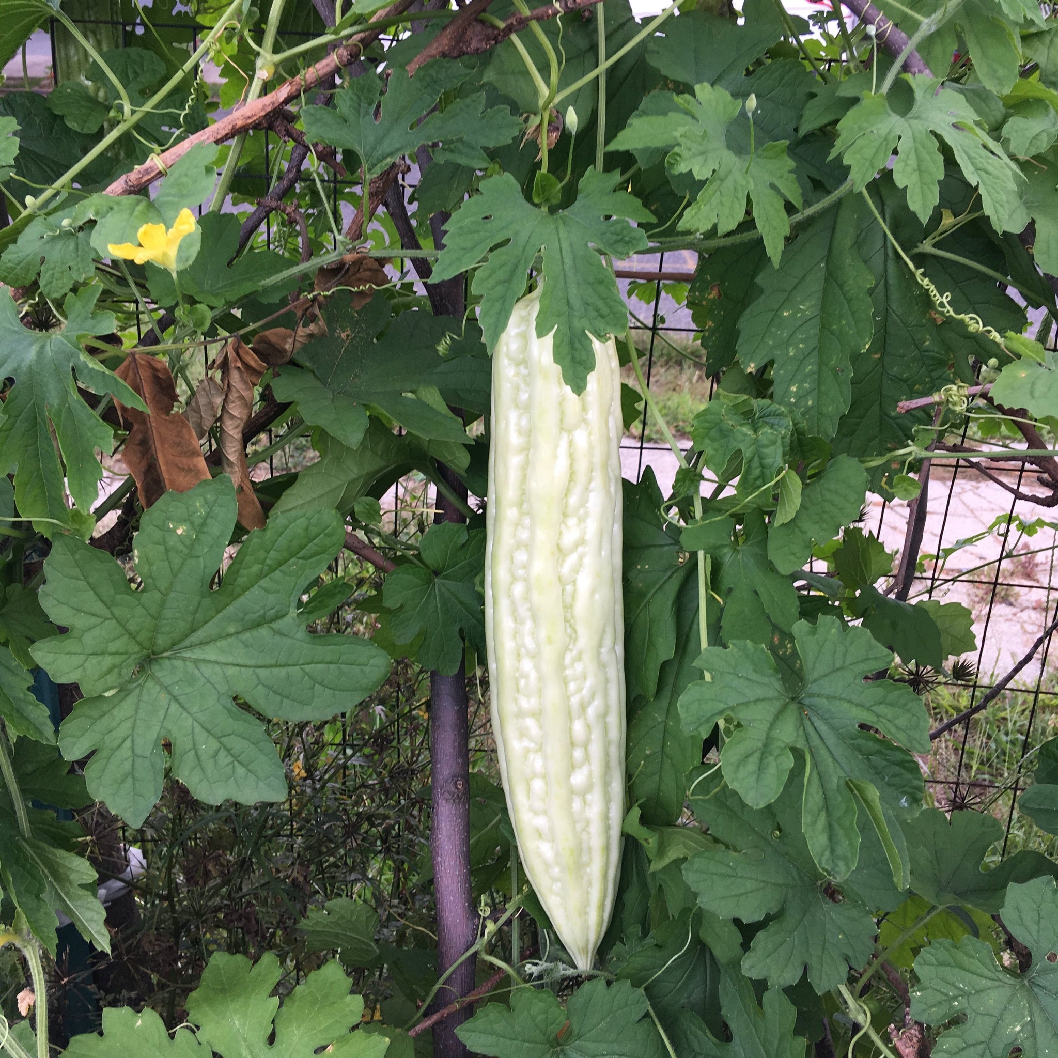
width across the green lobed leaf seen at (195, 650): 6 in
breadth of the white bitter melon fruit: 2 in
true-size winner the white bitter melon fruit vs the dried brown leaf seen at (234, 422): the white bitter melon fruit
